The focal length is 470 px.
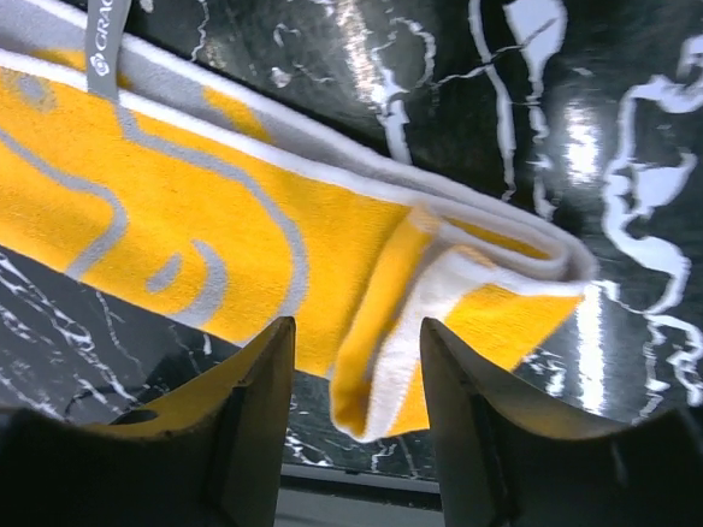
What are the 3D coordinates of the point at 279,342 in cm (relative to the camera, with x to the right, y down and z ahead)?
(-1.8, 2.0, 12.2)

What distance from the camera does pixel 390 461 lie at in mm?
300

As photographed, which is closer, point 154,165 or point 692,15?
point 692,15

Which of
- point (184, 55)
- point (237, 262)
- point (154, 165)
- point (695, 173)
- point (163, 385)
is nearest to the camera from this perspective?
point (695, 173)

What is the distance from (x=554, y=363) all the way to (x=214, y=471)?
0.569ft

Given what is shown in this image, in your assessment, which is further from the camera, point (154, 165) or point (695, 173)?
point (154, 165)

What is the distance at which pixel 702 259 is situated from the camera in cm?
15.3

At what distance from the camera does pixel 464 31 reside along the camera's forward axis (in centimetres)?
13.2

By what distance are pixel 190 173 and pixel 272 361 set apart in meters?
0.102

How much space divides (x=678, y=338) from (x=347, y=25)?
16.5 centimetres

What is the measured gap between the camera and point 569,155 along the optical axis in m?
0.145

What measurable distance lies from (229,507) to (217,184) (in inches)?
5.21

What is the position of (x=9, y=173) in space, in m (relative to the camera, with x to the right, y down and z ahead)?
(-0.151, -0.040, 0.209)

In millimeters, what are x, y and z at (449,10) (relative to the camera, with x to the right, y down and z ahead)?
(27, -70, 130)

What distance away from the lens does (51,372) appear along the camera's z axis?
363mm

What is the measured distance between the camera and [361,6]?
0.445ft

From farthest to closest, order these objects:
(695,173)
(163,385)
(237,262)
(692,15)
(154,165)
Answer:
(163,385) > (237,262) > (154,165) > (695,173) > (692,15)

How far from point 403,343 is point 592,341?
0.079m

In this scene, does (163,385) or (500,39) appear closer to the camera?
(500,39)

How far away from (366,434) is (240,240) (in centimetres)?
10.3

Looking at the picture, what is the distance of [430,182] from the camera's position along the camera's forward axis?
159 millimetres

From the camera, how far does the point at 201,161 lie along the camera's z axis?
0.179 metres

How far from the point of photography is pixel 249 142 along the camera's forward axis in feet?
0.550
